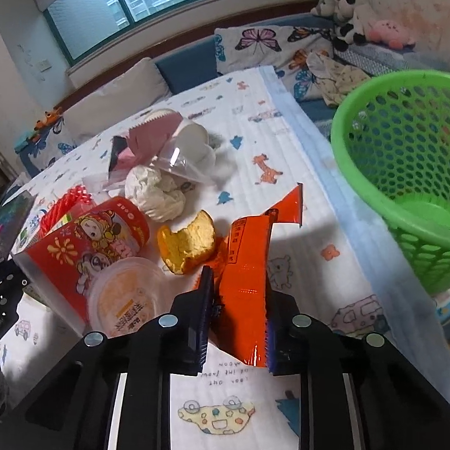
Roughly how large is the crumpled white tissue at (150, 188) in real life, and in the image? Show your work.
True size ≈ 6.4 cm
Opposite edges: (130, 170), (180, 215)
Size in the image = √((180 - 130)² + (215 - 170)²) = 67 px
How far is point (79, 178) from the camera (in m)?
0.422
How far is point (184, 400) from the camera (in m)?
0.125
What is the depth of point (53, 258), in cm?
13.8
